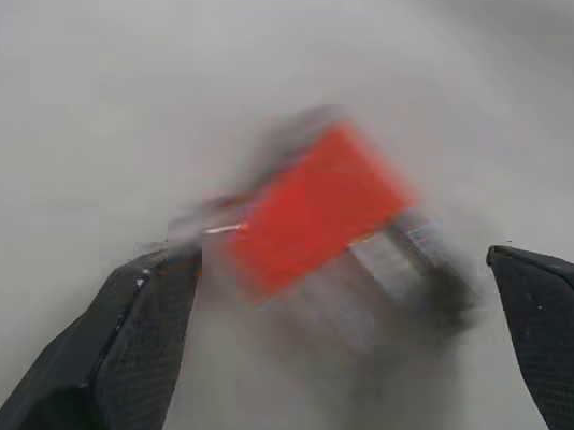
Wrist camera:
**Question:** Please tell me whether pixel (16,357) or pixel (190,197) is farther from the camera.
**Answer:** pixel (190,197)

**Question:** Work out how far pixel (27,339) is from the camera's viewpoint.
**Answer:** around 83 mm

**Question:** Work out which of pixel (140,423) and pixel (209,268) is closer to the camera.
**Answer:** pixel (140,423)

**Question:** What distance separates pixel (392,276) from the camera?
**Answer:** around 103 mm

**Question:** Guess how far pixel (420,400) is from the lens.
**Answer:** around 90 mm

